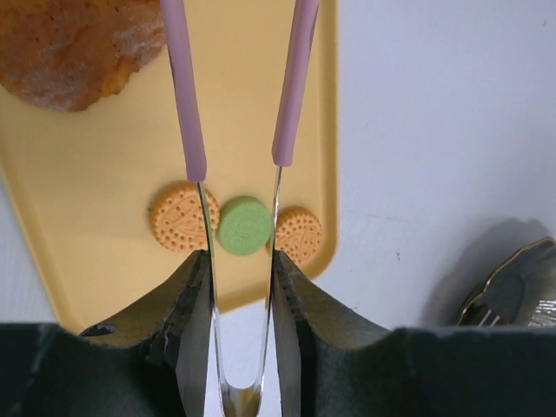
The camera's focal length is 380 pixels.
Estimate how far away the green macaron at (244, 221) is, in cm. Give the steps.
Actual size ≈ 4.6 cm
Edge pixels: (244, 196), (244, 255)
Apparent size = 255 - 196 = 59 px
Depth = focal length × actual size / apparent size = 380 × 4.6 / 59 = 29.6 cm
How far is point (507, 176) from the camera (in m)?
0.410
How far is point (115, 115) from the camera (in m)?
0.228
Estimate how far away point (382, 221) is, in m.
0.355
